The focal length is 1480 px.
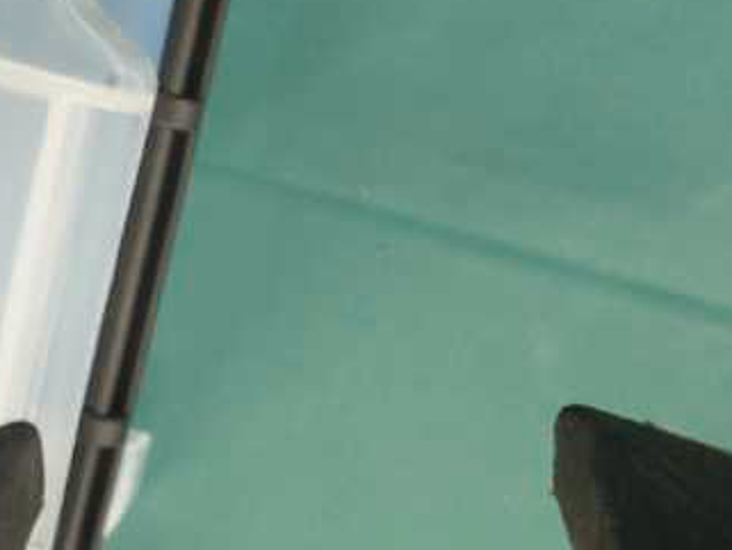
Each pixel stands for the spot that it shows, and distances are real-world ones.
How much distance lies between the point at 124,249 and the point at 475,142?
0.403 ft

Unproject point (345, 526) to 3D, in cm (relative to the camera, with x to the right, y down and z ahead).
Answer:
(-0.5, 6.5, 38.1)

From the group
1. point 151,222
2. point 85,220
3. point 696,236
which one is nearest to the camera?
point 85,220

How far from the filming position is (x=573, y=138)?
14.15 inches

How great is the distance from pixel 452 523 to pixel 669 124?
4.43 inches

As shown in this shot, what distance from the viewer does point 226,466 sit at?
1.252ft

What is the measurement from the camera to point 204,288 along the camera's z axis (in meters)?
0.375

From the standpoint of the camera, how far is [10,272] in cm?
20.4

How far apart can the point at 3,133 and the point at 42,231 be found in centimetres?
1.4

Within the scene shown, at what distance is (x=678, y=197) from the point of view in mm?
359

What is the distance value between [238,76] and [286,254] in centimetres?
4.5

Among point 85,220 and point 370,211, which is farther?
point 370,211

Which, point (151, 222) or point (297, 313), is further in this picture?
point (297, 313)

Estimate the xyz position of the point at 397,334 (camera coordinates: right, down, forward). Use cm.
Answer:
(0.8, 1.5, 37.2)

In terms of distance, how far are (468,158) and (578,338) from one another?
0.170ft

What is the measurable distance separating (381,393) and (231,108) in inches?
3.16

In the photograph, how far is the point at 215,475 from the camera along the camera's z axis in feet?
1.254

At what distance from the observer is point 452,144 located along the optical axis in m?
0.362

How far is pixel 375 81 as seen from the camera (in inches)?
14.23

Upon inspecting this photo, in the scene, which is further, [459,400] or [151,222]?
[459,400]

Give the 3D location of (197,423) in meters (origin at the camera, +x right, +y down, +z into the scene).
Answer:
(-0.044, 0.038, 0.381)

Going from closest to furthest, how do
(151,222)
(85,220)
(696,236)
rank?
1. (85,220)
2. (151,222)
3. (696,236)

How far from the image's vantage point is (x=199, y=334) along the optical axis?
37.6 cm
